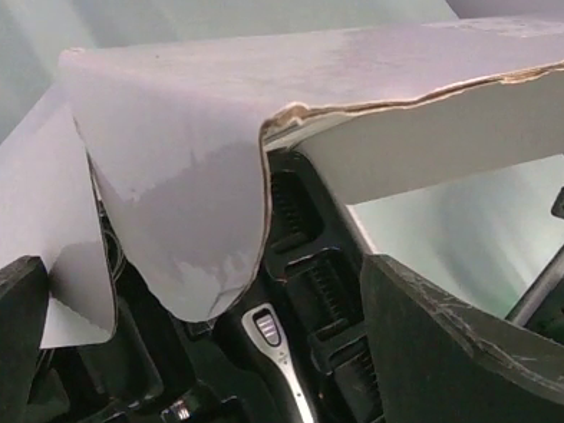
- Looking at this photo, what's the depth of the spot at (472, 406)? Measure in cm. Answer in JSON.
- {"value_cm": 9.3}
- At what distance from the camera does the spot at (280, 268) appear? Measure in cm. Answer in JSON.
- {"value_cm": 39.4}
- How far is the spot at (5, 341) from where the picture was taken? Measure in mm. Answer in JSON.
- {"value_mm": 111}
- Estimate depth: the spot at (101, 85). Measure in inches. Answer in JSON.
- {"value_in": 4.8}
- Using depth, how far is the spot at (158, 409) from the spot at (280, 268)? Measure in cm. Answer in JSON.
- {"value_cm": 12.1}
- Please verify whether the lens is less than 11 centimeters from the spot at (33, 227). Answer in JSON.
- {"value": false}
